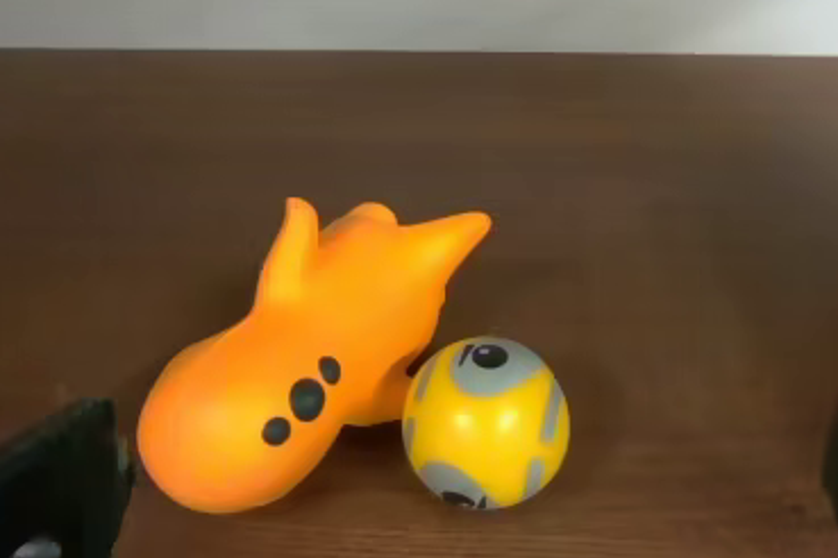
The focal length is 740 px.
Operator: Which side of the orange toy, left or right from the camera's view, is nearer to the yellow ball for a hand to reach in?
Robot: right
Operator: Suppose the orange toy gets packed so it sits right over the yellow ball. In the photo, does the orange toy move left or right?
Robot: right
